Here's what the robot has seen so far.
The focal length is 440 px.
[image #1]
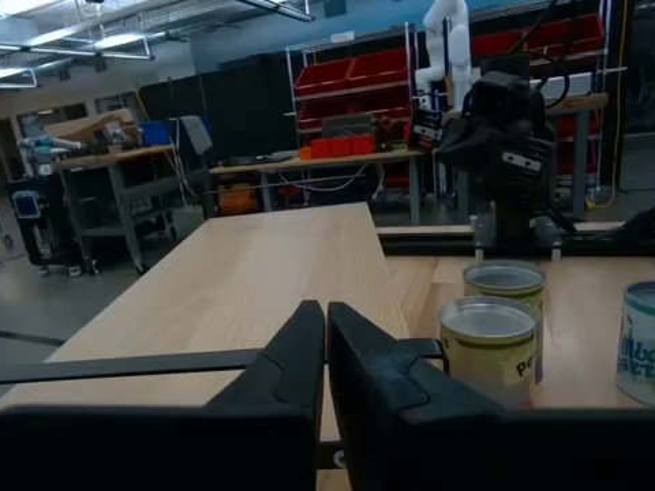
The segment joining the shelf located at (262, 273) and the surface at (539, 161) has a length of 37.6 centimeters.
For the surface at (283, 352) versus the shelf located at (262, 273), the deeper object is the shelf located at (262, 273).
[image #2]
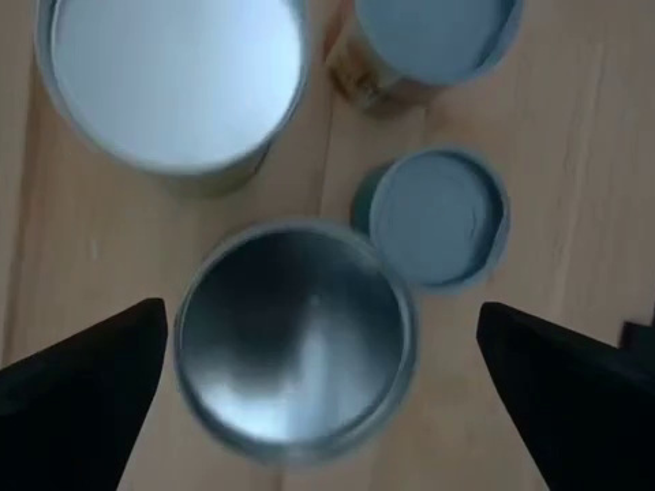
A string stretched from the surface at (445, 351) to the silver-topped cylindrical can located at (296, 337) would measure 14.2 centimeters.
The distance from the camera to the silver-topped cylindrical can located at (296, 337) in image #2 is 12.1 centimeters.
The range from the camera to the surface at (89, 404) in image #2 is 6.8 centimeters.
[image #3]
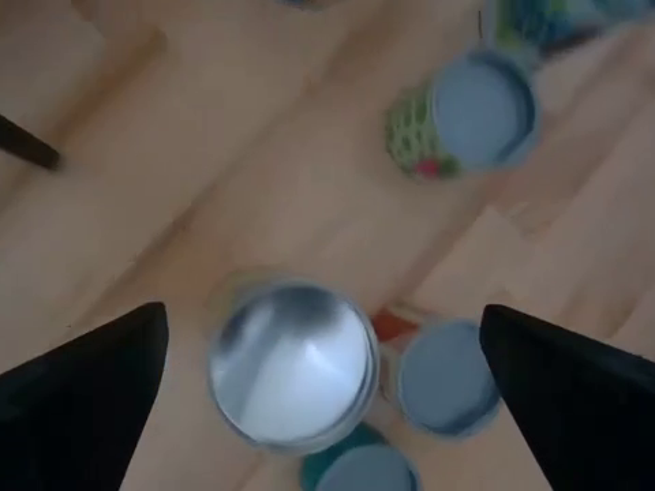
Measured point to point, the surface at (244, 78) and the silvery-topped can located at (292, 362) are 17.3 centimeters apart.
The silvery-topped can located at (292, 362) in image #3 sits 17.1 centimeters from the camera.
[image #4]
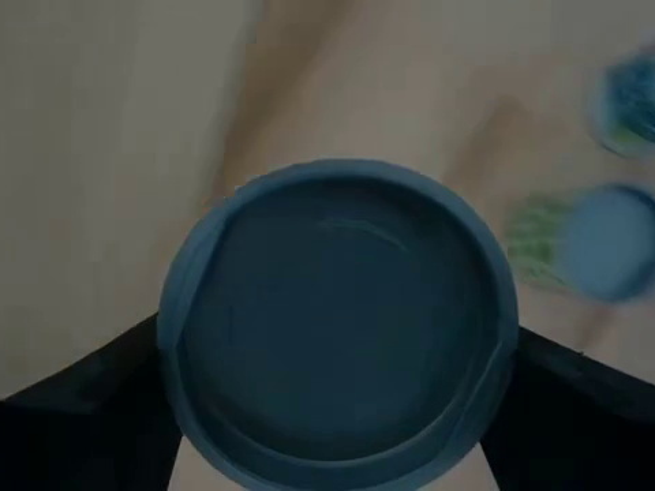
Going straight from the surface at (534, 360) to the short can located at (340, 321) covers 3.7 centimeters.
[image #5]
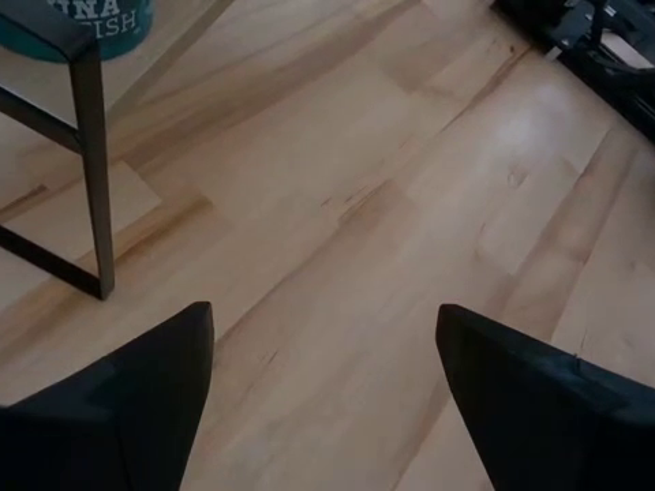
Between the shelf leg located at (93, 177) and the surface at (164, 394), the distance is 10.8 centimeters.
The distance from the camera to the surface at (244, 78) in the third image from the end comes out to 26.0 centimeters.
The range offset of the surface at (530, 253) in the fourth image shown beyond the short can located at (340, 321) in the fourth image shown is 17.0 centimeters.
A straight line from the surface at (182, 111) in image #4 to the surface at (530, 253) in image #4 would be 21.3 centimeters long.
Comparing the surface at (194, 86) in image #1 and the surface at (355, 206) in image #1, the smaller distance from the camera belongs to the surface at (355, 206) in image #1.
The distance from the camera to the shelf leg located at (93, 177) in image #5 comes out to 15.0 centimeters.
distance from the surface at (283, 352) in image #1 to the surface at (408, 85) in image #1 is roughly 368.3 centimeters
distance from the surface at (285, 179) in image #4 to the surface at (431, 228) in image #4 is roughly 3.1 centimeters
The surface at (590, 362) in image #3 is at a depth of 7.8 centimeters.
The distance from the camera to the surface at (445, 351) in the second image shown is 24.0 centimeters.
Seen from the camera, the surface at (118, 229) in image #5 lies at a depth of 27.1 centimeters.
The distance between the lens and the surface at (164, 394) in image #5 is 7.1 centimeters.
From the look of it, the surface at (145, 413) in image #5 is 6.4 centimeters from the camera.
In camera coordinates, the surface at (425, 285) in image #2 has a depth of 20.6 centimeters.
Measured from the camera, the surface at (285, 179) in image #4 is 8.1 centimeters away.
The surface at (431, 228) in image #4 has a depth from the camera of 8.9 centimeters.
